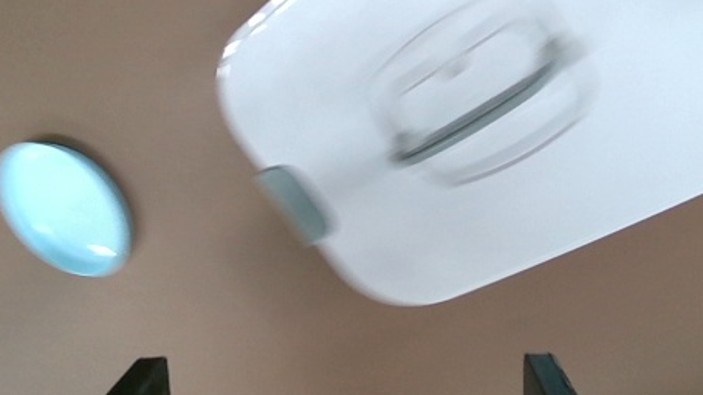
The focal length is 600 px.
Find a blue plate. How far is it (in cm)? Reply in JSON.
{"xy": [62, 206], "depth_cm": 75.8}
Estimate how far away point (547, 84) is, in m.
0.349
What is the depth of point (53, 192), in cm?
75.4
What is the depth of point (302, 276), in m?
0.676
